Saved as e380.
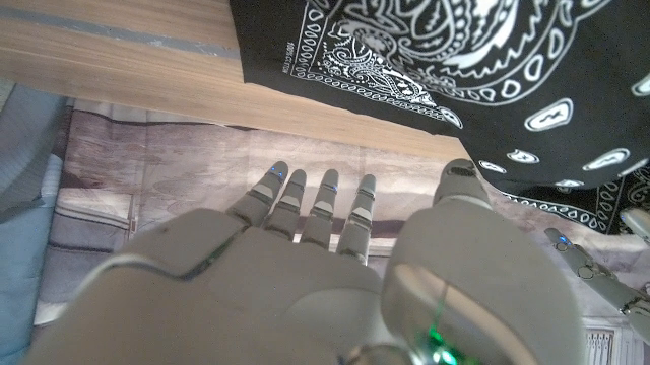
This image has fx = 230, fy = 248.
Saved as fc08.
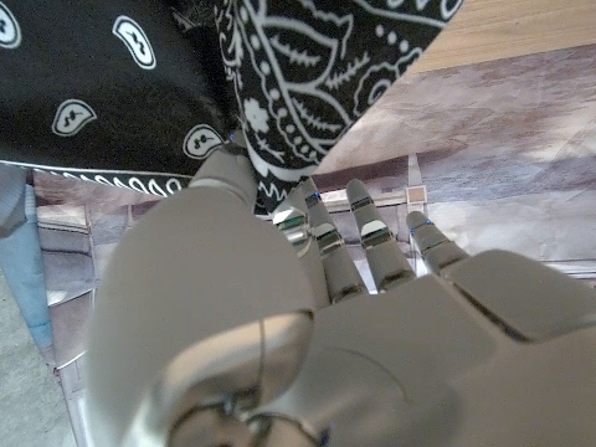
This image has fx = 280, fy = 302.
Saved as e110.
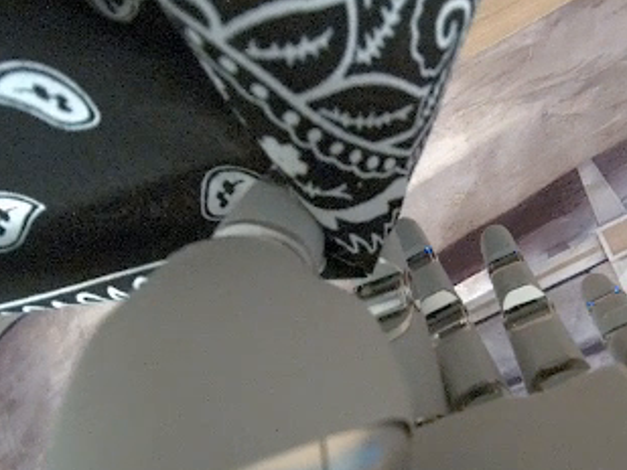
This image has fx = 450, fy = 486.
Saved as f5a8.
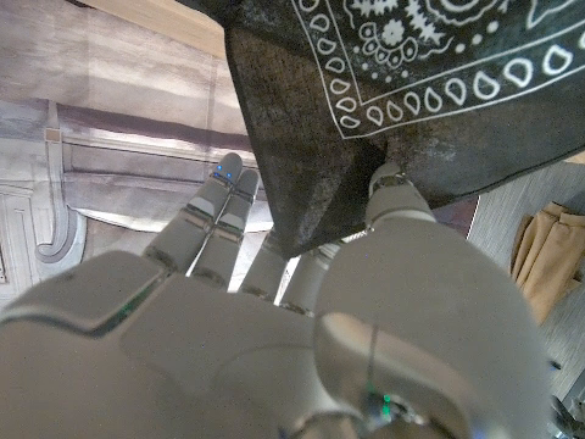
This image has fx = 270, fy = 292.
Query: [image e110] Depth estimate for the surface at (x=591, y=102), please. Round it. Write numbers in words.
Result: Thirty-two centimetres
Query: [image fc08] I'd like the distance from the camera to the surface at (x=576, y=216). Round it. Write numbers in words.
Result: Thirty-six centimetres
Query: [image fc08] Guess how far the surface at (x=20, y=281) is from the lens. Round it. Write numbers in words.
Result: Seventy-one centimetres
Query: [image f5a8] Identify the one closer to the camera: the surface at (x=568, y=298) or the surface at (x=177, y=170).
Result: The surface at (x=177, y=170)
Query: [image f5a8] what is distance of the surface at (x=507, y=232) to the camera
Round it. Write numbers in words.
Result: One hundred eighty-four centimetres
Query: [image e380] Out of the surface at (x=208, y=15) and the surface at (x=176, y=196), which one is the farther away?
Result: The surface at (x=176, y=196)
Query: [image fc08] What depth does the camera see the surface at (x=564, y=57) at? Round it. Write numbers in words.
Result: Thirty-eight centimetres
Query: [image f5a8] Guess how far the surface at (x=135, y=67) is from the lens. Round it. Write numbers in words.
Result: Fifty-four centimetres
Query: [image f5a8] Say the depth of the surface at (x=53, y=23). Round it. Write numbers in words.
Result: Forty-seven centimetres
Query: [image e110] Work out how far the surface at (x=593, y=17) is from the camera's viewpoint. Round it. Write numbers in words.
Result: Thirty-four centimetres
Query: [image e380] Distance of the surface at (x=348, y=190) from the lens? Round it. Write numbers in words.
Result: Forty-eight centimetres
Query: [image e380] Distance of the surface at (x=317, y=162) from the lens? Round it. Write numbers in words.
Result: Forty-eight centimetres
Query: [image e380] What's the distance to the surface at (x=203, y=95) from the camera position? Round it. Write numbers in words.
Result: Thirty-four centimetres
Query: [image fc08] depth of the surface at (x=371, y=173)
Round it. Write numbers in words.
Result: Forty-five centimetres
